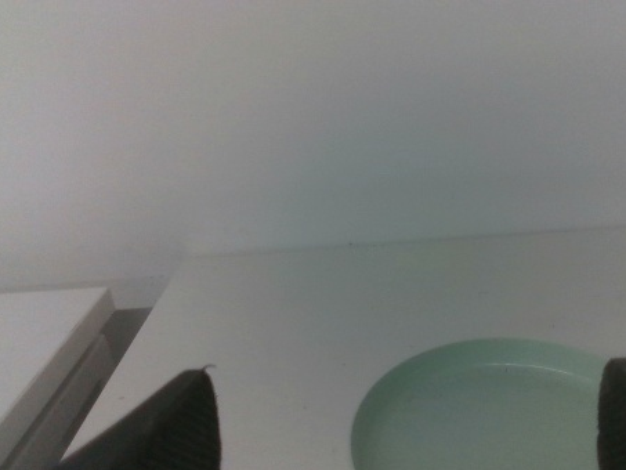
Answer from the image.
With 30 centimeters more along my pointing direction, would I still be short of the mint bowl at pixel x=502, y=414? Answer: no
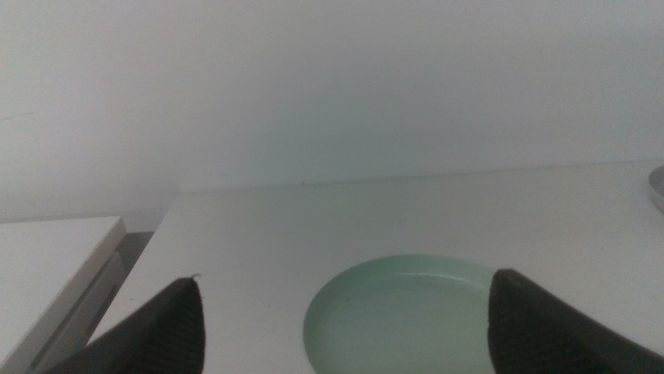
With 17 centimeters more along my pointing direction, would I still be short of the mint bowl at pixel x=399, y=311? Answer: yes
